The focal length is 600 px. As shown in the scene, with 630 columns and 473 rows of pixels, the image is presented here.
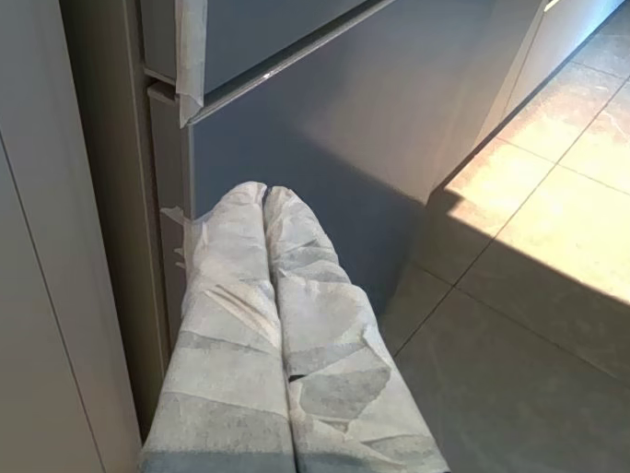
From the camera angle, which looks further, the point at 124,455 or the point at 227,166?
the point at 124,455

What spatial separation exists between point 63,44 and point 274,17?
154 millimetres

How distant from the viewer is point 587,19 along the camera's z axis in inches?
76.57

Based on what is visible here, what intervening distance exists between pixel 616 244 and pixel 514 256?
0.252 metres

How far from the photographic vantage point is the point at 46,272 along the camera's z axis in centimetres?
48.0

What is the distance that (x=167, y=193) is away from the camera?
483 mm

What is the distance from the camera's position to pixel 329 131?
61.9 cm

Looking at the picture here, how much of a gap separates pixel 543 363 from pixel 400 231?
449 mm

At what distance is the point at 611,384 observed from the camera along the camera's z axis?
1.269 m

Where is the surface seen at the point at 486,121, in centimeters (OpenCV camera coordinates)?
(39.4, -27.5, 153.9)

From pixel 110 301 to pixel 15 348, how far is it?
11.6 cm

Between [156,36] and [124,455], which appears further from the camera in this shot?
[124,455]

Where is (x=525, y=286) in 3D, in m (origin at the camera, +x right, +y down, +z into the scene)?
(0.445, 0.109, 1.424)

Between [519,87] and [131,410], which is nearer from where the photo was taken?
[131,410]

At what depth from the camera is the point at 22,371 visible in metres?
0.517

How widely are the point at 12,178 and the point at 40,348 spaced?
19.3 cm

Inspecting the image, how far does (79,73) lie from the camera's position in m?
0.437

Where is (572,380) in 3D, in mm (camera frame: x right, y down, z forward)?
(481, 276, 1264)

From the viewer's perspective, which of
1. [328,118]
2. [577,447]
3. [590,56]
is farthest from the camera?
[590,56]

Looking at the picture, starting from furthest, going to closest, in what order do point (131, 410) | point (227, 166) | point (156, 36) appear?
point (131, 410)
point (227, 166)
point (156, 36)

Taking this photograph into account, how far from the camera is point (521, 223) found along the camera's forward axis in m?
1.565

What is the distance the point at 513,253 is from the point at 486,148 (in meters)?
0.390

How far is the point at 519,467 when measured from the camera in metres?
1.123
